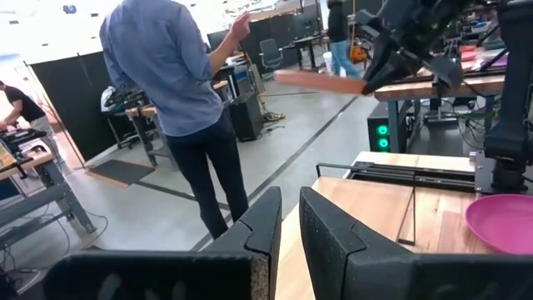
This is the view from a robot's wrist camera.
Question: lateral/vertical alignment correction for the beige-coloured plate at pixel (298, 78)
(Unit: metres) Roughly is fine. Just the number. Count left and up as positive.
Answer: [-0.04, 0.02]

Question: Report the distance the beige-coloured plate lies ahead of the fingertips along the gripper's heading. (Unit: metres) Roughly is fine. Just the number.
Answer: 0.34

